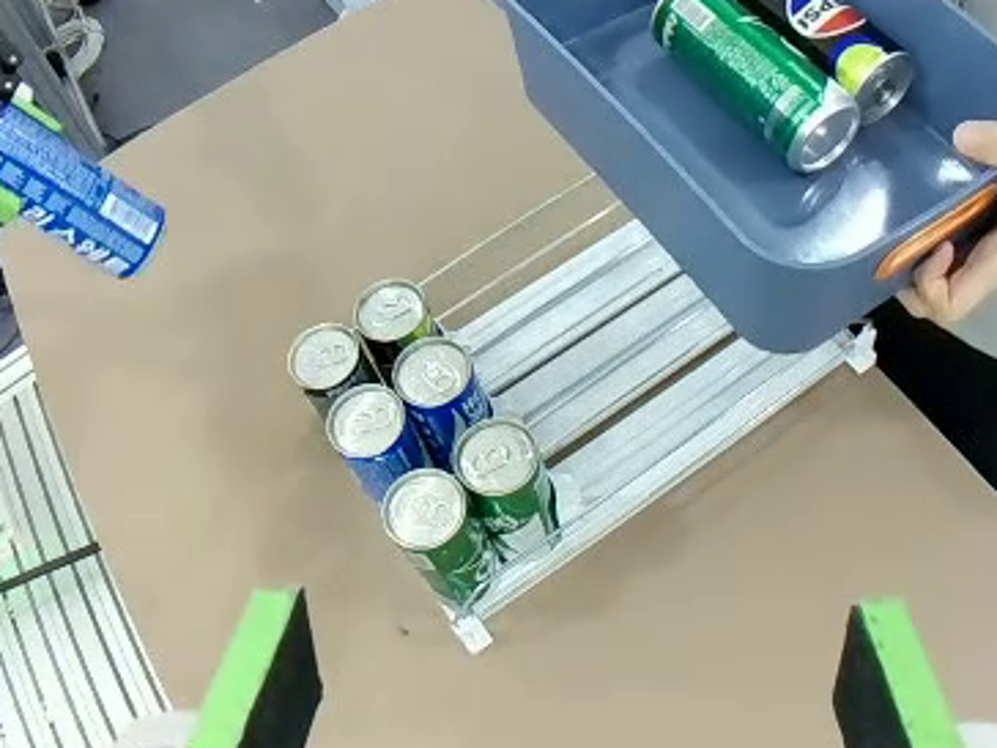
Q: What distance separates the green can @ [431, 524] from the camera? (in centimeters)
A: 57.7 cm.
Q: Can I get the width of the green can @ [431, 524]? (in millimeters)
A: 47 mm.
